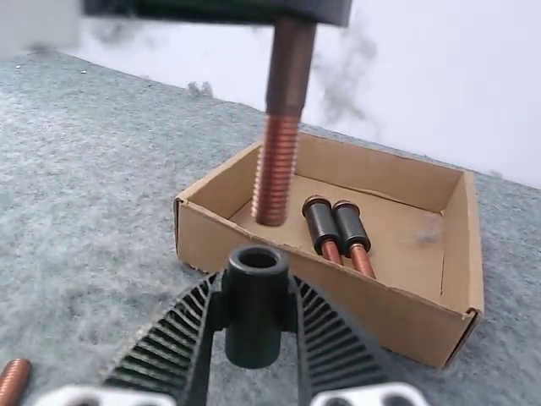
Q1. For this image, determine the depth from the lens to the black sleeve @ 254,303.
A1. Somewhere near 113 mm.

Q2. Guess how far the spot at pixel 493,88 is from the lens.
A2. 364 mm from the camera.

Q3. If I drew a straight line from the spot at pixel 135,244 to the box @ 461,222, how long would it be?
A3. Approximately 202 mm.

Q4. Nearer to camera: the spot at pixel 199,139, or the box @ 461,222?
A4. The box @ 461,222, it seems.

